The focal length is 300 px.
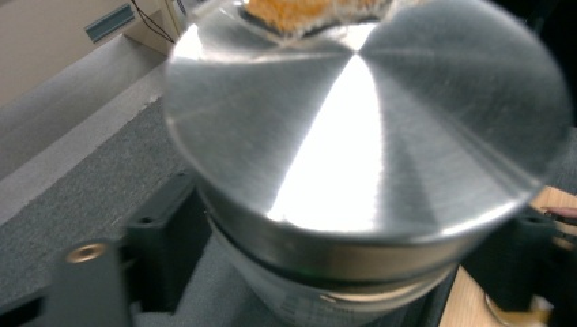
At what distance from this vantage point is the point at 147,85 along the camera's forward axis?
1.66m

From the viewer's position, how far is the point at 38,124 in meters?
1.40

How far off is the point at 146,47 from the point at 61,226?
3.653 feet

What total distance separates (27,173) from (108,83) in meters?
0.58

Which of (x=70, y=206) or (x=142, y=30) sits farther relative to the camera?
(x=142, y=30)

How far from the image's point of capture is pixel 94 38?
1295 mm

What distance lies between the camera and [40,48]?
3.768 feet

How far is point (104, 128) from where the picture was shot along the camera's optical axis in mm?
1485

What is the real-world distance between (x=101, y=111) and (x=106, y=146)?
262 millimetres

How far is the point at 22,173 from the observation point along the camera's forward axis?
1.35 metres

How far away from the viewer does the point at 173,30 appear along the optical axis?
142.7 cm

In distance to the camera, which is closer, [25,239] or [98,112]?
[25,239]

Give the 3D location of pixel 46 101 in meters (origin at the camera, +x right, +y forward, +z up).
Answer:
(-1.177, 1.425, 0.303)

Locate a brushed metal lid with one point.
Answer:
[368,115]

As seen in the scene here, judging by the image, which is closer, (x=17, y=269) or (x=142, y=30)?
(x=17, y=269)

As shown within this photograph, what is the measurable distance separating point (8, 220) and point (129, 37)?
1.15 meters

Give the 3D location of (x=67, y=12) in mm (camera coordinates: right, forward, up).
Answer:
(-881, 1166, 600)

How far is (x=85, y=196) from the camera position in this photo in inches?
49.85
